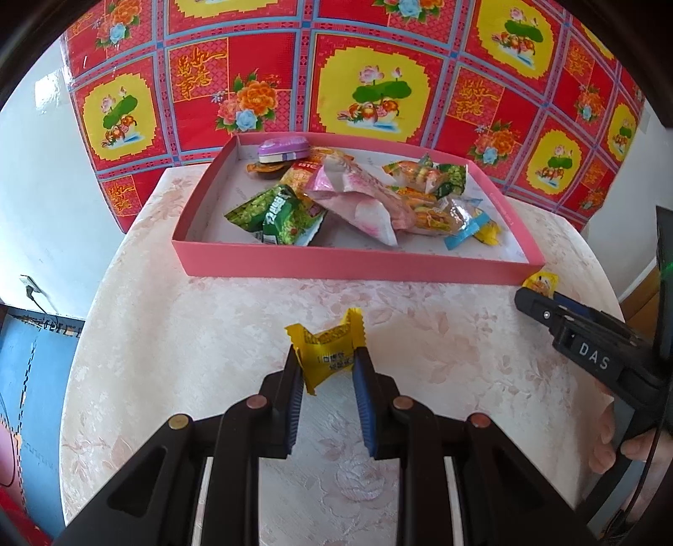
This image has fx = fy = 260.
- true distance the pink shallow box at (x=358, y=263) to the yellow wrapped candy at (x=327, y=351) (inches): 2.5
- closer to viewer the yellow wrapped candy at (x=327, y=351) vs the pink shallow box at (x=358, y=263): yellow wrapped candy
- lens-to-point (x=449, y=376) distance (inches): 5.2
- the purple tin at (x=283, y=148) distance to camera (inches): 7.7
